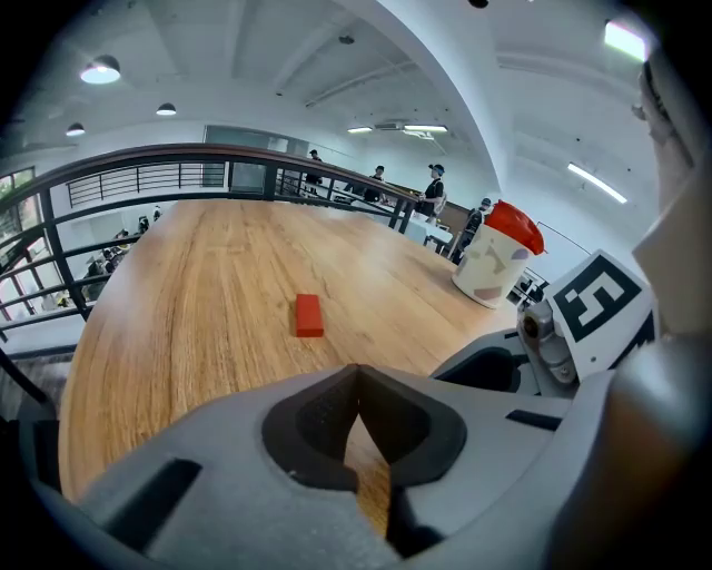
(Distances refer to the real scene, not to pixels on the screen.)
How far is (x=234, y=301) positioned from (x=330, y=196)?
281.9cm

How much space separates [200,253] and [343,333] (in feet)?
0.976

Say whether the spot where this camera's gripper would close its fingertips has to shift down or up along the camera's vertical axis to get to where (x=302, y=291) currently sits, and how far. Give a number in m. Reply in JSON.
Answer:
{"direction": "up", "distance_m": 0.040}

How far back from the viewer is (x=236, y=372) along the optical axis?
124mm

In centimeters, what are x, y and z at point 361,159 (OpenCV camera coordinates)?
(23.2, -537.5, 642.0)

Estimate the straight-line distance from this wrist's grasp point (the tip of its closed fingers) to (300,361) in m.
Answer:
0.083

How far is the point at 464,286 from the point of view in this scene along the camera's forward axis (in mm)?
446

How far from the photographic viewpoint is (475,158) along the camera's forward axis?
11.513 feet

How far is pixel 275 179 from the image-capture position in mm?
763

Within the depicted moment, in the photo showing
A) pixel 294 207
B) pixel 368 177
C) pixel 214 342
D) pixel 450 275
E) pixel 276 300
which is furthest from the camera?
pixel 368 177

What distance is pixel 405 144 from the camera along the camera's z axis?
4832mm

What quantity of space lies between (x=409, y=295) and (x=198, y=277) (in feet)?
1.237

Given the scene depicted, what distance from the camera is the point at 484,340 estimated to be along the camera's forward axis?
0.476 feet

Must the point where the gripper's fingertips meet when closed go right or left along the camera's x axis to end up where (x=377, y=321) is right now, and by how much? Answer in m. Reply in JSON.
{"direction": "right", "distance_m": 0.025}

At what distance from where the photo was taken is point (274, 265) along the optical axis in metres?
0.286

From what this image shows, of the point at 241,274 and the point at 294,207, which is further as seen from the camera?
the point at 294,207

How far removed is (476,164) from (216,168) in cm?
802.9

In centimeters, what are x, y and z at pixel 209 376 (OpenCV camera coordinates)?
(-12.9, 8.4, 10.9)

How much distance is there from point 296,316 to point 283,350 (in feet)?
0.169

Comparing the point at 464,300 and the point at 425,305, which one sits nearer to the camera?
the point at 425,305

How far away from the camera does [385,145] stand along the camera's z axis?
5.385 meters

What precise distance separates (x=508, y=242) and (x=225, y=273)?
608 millimetres

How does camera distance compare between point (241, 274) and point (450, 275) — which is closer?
point (241, 274)

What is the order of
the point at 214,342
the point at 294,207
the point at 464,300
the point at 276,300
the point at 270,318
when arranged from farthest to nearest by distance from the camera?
the point at 294,207 > the point at 464,300 > the point at 276,300 > the point at 270,318 > the point at 214,342

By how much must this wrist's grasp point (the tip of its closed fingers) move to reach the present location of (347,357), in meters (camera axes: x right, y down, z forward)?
(-0.017, 0.030, 0.067)

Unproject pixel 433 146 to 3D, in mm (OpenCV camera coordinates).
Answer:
(2472, -4342, 4221)

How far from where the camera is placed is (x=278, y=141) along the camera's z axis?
15.750ft
